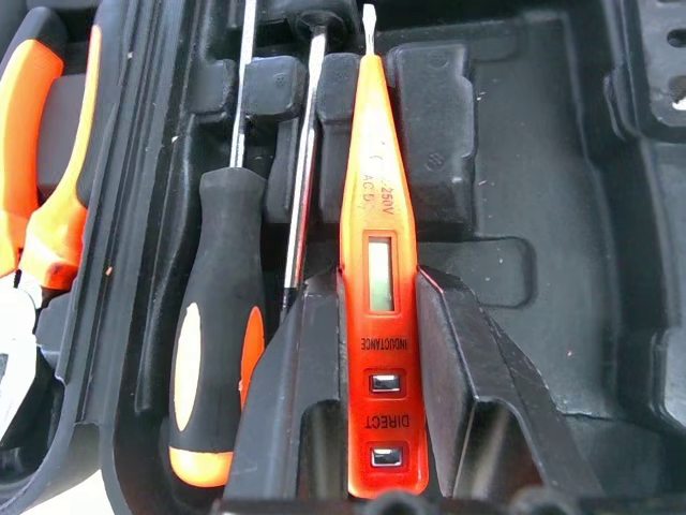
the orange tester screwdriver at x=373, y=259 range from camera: 94 mm
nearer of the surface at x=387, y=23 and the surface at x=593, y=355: the surface at x=593, y=355
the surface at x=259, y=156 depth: 129 mm
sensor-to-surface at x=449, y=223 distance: 109 mm
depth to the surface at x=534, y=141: 120 mm
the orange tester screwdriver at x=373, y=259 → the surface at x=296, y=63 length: 67 mm
